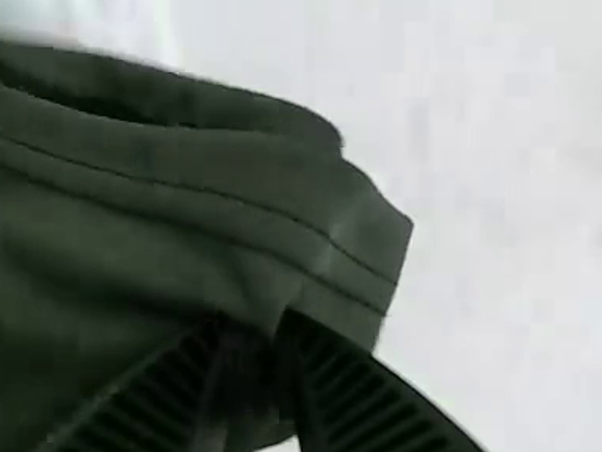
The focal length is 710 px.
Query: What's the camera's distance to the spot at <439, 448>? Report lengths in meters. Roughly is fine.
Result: 0.09 m
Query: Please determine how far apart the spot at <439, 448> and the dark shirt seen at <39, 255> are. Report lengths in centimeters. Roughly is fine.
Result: 10 cm
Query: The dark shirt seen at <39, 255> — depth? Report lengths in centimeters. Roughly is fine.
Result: 16 cm
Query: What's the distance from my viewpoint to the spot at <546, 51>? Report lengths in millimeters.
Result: 238 mm
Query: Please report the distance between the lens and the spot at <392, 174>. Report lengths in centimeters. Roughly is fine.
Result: 25 cm
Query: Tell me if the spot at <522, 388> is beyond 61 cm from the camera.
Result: Nope
